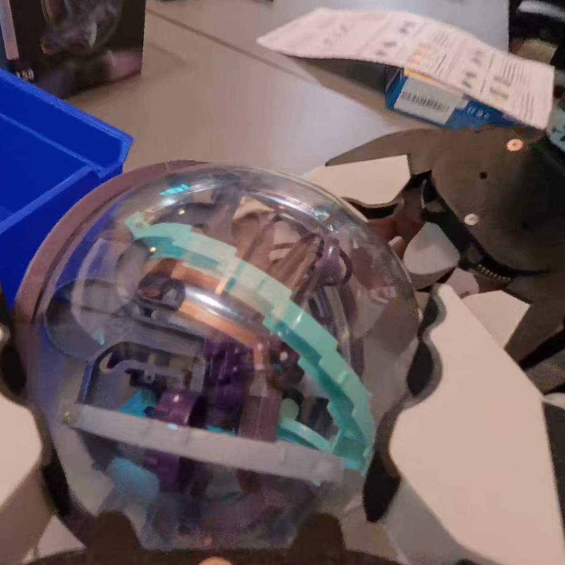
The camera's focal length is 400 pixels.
Tell me how far it is between the spot at pixel (330,153) and the spot at pixel (299,325). [centimetres]
=> 40.7
Tell me how far it is between the spot at pixel (364,309) and the spot at pixel (236,90). [centimetres]
=> 47.0
Tell me how far it is between the spot at pixel (528,224) and the spot at pixel (43,341). [centimetres]
=> 20.9
Is the spot at pixel (364,309) nearer than 8 cm to the camera or not? (Y/N)
=> N
What's the depth to the spot at pixel (330,153)? [centimetres]
=> 48.3
Is the spot at pixel (43,341) less than 4.9 cm out from the lens? (Y/N)
=> N
What distance is the spot at pixel (528,224) from the camera at? [centimetres]
=> 20.6
Say which is nearer to the lens: the spot at pixel (51,499) or the spot at pixel (236,90).
=> spot at pixel (51,499)
